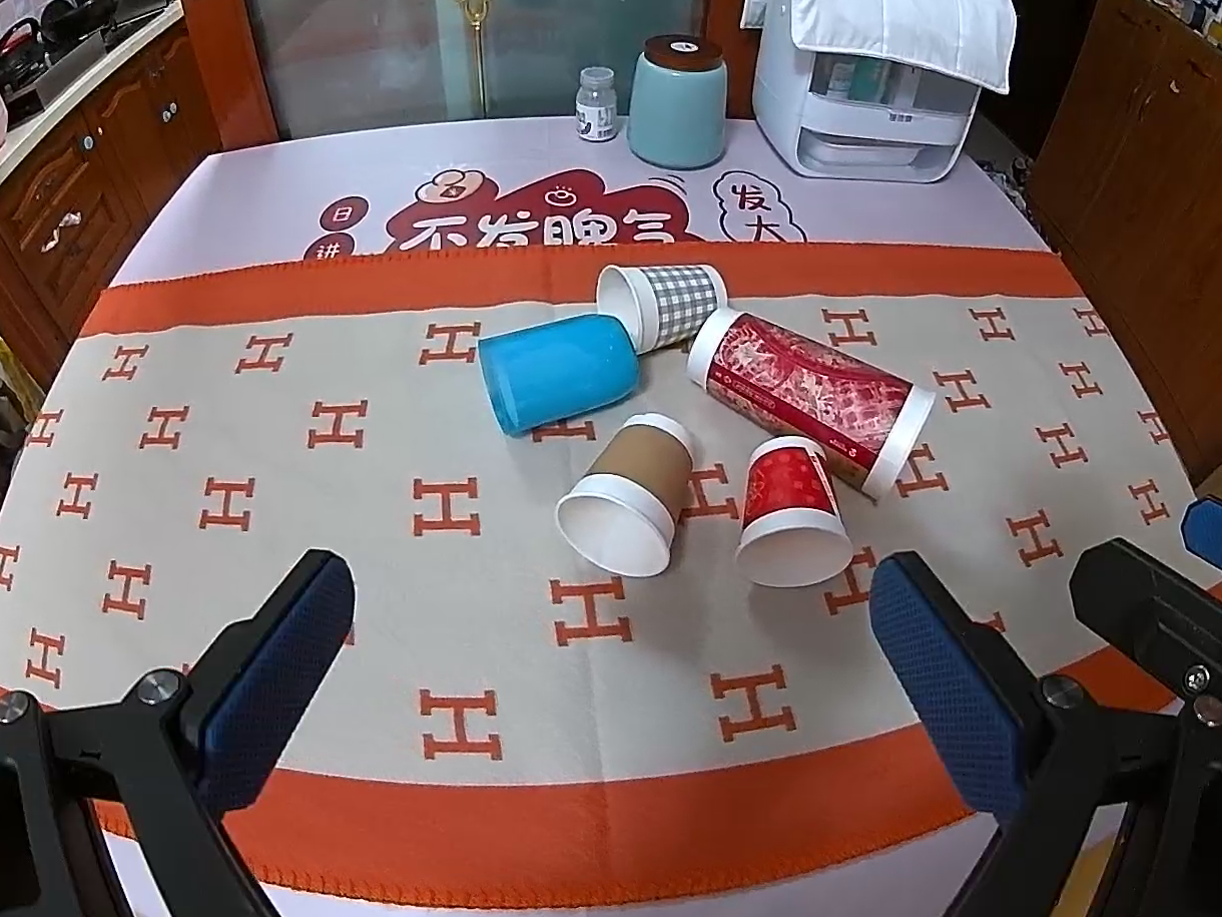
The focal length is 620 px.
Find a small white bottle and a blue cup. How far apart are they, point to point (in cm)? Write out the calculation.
Small white bottle: at (594, 103), depth ≈ 69.7 cm
Blue cup: at (544, 375), depth ≈ 42.3 cm
Gap across the image ≈ 33.5 cm
Depth gap = 69.7 − 42.3 = 27.4 cm
Total distance = √(gap across the image² + depth gap²) = √(33.5² + 27.4²) = 43.3 cm
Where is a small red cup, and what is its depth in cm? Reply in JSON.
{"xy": [794, 537], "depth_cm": 35.5}
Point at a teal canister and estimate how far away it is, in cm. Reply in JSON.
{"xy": [677, 98], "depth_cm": 62.4}
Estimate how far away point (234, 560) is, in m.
0.375
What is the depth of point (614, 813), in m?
0.291
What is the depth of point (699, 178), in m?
0.686
